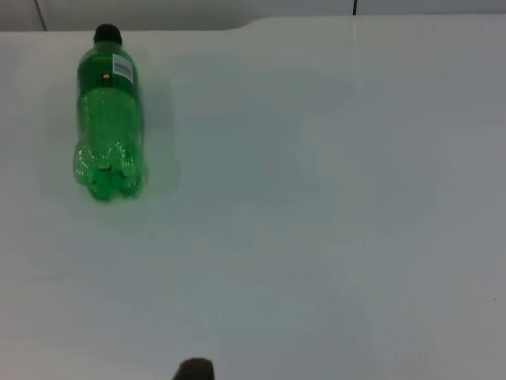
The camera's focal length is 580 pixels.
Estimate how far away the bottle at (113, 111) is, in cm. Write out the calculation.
True size: about 6.1 cm
Endpoints: (77, 113), (140, 110)
Apparent size = sqrt((140 - 77)^2 + (113 - 110)^2) = 63 px
Distance from the camera = focal length * true size / apparent size = 580 * 6.1 / 63 = 56.2 cm
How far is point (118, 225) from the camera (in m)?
0.528
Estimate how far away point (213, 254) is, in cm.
50.2
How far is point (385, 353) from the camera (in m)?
0.436
